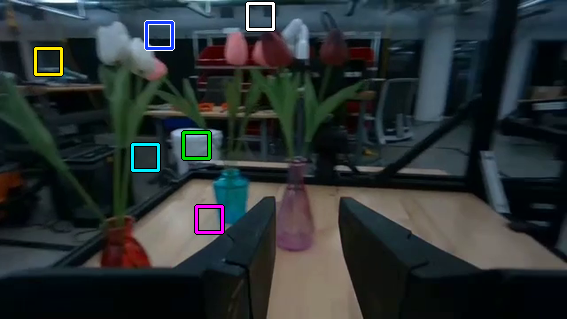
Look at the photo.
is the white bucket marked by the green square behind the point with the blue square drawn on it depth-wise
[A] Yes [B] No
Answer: B
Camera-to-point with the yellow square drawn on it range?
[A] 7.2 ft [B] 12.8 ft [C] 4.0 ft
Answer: B
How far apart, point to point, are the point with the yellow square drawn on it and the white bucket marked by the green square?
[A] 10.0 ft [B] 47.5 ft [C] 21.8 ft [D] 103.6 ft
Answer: A
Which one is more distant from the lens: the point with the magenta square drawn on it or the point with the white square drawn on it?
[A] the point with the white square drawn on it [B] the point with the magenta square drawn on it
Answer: A
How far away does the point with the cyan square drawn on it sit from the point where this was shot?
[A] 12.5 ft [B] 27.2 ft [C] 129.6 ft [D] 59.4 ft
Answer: A
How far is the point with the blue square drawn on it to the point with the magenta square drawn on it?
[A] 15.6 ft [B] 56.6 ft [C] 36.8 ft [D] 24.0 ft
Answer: A
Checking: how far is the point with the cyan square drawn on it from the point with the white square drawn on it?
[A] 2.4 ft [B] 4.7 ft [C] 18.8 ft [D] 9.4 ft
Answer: D
